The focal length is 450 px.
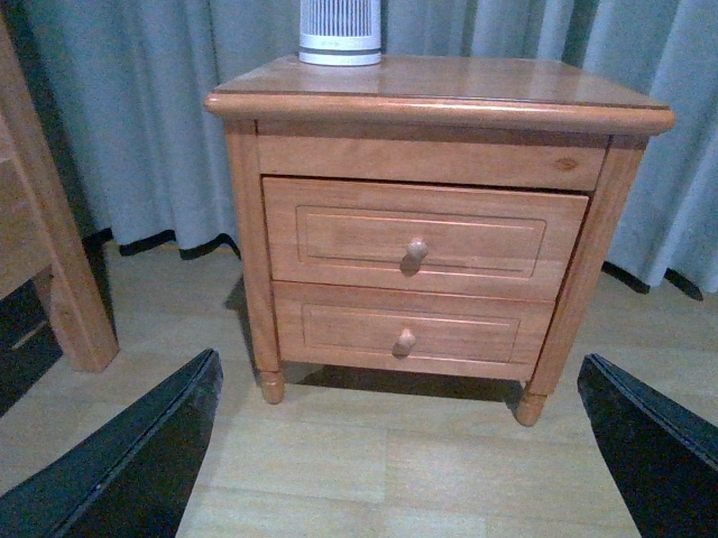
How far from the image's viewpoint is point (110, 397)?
706 mm

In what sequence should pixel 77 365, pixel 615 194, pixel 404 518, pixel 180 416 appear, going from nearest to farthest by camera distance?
pixel 180 416 → pixel 615 194 → pixel 404 518 → pixel 77 365

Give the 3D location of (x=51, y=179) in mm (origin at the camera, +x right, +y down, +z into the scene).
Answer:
(-404, -126, 583)

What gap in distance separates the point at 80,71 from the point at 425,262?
72.2cm

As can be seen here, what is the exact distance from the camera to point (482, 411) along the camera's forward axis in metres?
0.707

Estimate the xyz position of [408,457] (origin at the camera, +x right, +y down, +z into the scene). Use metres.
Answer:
(0.072, 0.263, 0.643)

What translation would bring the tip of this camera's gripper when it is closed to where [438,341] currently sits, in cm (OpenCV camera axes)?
(9.6, 6.5, 48.8)

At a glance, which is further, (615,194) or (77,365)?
(77,365)

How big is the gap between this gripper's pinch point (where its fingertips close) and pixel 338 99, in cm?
37.2

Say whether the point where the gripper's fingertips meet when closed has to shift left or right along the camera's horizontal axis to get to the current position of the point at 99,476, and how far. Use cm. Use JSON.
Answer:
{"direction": "left", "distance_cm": 4.6}

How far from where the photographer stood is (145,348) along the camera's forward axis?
0.806 m

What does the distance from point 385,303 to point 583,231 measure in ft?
0.786

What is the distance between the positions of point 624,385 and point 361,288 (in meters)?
0.470

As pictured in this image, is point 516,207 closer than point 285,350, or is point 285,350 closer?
point 516,207

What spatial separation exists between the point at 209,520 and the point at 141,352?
0.349 m

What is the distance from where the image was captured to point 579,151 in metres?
0.441

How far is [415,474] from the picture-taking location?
62.1 cm

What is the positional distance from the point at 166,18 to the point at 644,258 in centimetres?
103.5

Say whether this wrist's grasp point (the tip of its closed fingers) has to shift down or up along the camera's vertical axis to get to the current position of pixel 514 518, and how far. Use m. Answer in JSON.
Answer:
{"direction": "down", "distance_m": 0.289}

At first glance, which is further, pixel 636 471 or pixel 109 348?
pixel 109 348

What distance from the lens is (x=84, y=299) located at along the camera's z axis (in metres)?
0.681

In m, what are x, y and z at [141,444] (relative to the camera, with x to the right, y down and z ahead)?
(-0.034, 0.027, 0.071)

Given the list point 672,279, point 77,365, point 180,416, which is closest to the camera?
point 180,416

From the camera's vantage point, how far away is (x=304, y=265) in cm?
54.2

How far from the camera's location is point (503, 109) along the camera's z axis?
41.5cm

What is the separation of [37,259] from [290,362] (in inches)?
15.80

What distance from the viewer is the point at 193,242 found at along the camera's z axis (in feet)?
3.218
